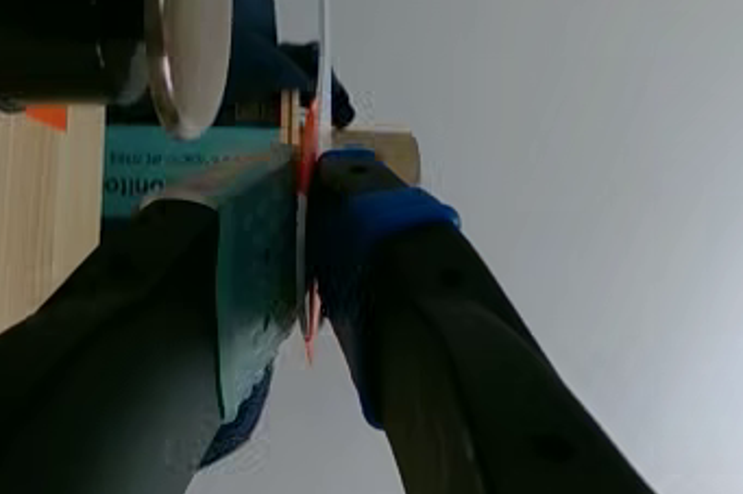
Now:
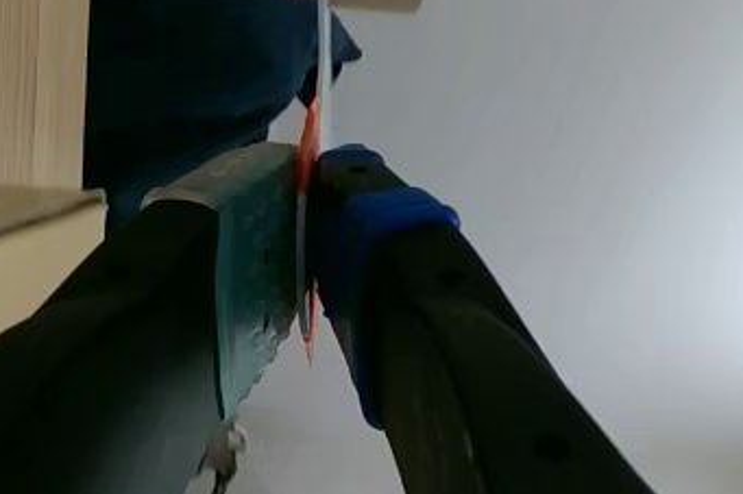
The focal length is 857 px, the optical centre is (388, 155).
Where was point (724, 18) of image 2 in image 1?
[716, 197]
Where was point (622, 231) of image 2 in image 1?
[647, 417]
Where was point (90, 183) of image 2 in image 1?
hidden
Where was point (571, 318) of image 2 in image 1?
out of view
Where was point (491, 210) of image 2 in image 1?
hidden
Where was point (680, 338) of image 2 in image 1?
out of view
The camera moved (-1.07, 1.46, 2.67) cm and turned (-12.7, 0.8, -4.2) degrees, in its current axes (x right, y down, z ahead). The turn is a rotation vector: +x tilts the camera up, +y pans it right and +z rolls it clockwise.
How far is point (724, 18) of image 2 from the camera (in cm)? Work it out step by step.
In image 1: (716, 197)
Lens distortion: small
Without the rotation = (716, 197) rotated by (12.7, -0.8, 4.2) degrees = (709, 30)
Disparity in x = 709 - 724 = -15 px
Pixels from centre = 709 - 388 = 321 px
Depth = (focal length * move right - pixels from centre * move ahead) / disparity = (857 * (-1.07) - 321 * 2.67) / (-15) = (-916.99 - 857.07) / (-15) = -1774.06 / (-15) = 118.3 cm
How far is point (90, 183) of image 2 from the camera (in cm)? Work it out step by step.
In image 1: hidden, so can't triangulate
Estimated depth ≈ 59.7 cm
